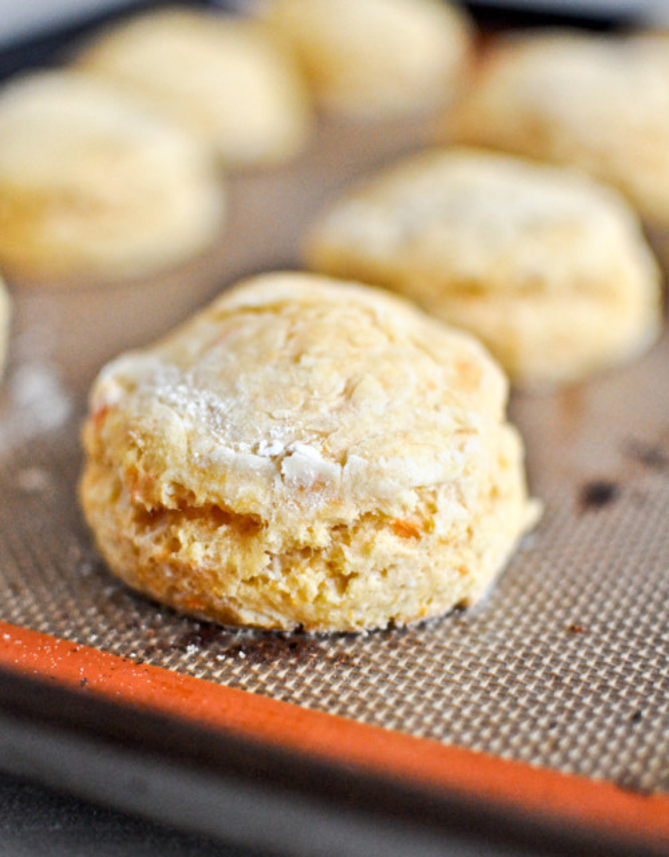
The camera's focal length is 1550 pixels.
Q1. gripper aperture needed for the biscuit at (305, 461) in centimeters? Leave out the unit.
A1. 6.1

Q2. Say the depth of the biscuit at (305, 461). Use centimeters. Leave out the unit.
A2. 21.0

Q3. How long is the blurred biscuit in background at (503, 258) please in centimeters? Leave out the unit.
A3. 6.4

